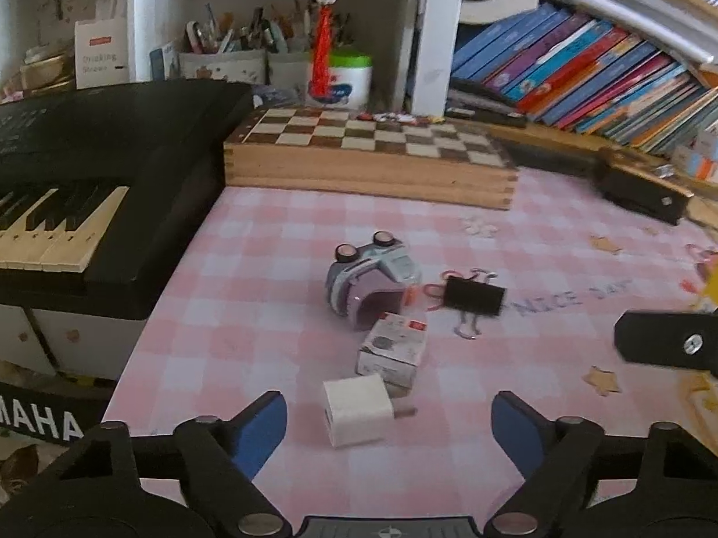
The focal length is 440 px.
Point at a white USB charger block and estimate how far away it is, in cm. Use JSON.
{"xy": [358, 418], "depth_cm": 19.2}
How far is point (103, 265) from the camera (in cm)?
26.8
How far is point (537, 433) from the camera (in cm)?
10.2
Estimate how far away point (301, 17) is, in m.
0.584
